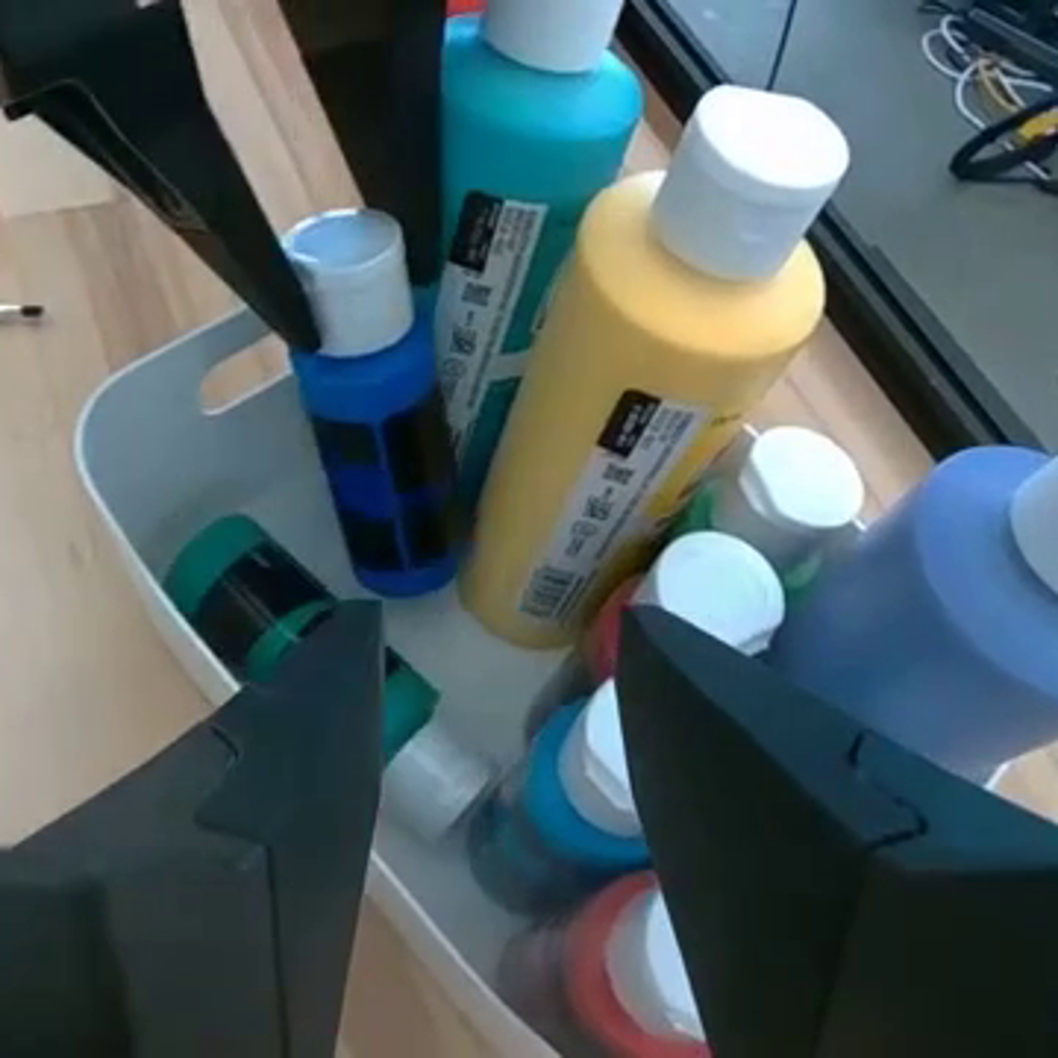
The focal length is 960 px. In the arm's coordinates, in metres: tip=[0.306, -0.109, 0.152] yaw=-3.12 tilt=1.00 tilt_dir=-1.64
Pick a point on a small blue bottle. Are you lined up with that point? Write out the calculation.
Small blue bottle: pixel (374, 442)
Where the gripper would land if lowered straight down: (407, 928)
Error right in the image ≈ -0.014 m
Error up in the image ≈ 0.099 m
Image right, in the arm's axes = (cos(yaw), sin(yaw)) = (cos(-3.12), sin(-3.12)) = (-1.000, -0.022)
Image up, in the arm's axes = (-sin(yaw), cos(yaw)) = (0.022, -1.000)
Move = error right × image right + error up × image up = -0.014 × (-1.000, -0.022) + 0.099 × (0.022, -1.000) = (0.016, -0.099) m
New position = tip + move = (0.306, -0.109) + (0.016, -0.099) = (0.322, -0.208) m
Distance to move = √(0.016² + (-0.099)²) = 0.100 m
Lined up (within 0.02 m)? 0.100 ≥ 0.02, so no
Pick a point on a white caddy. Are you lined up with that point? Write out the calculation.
White caddy: pixel (130, 442)
Where the gripper would land if lowered straight down: (407, 928)
Error right in the image ≈ -0.072 m
Error up in the image ≈ 0.106 m
Image right, in the arm's axes = (cos(yaw), sin(yaw)) = (cos(-3.12), sin(-3.12)) = (-1.000, -0.022)
Image up, in the arm's axes = (-sin(yaw), cos(yaw)) = (0.022, -1.000)
Move = error right × image right + error up × image up = -0.072 × (-1.000, -0.022) + 0.106 × (0.022, -1.000) = (0.074, -0.104) m
New position = tip + move = (0.306, -0.109) + (0.074, -0.104) = (0.380, -0.213) m
Distance to move = √(0.074² + (-0.104)²) = 0.128 m
Lined up (within 0.02 m)? 0.128 ≥ 0.02, so no
